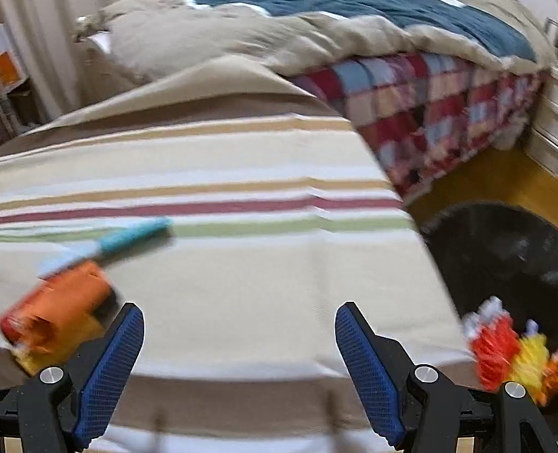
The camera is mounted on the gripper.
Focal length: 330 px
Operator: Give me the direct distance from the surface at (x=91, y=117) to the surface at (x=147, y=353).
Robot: 29.1 cm
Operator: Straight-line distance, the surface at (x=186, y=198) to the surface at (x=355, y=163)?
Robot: 13.3 cm
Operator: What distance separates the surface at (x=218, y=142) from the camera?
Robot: 28.1 cm
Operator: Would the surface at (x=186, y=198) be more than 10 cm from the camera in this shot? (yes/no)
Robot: Yes
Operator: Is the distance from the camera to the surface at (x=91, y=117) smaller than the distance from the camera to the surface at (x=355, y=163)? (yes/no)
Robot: No
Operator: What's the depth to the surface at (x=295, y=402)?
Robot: 13.4 cm
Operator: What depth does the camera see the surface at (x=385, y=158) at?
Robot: 63.1 cm
